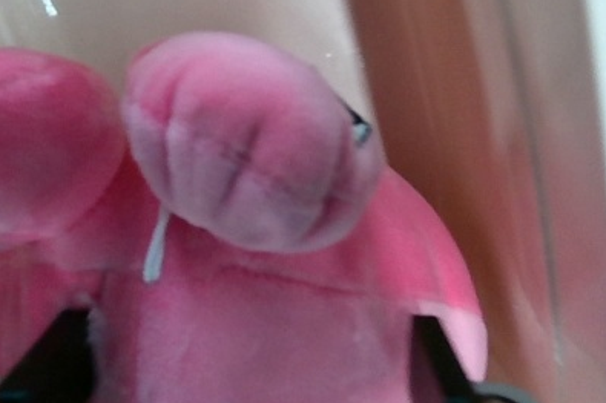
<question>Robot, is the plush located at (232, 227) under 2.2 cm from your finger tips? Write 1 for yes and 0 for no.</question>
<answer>0</answer>
